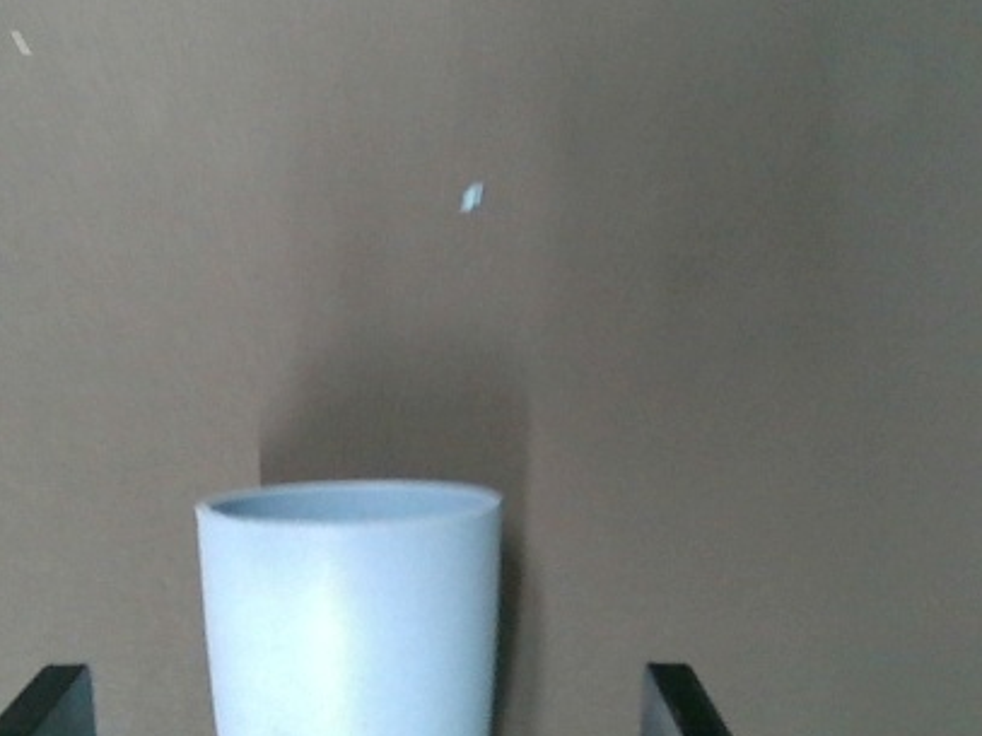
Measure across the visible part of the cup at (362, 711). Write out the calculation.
Actual size ≈ 6.9 cm
Edge pixels: (215, 711), (491, 711)
Apparent size = 491 − 215 = 276 px
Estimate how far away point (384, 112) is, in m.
0.299
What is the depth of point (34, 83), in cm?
29.5
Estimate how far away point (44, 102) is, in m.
0.295
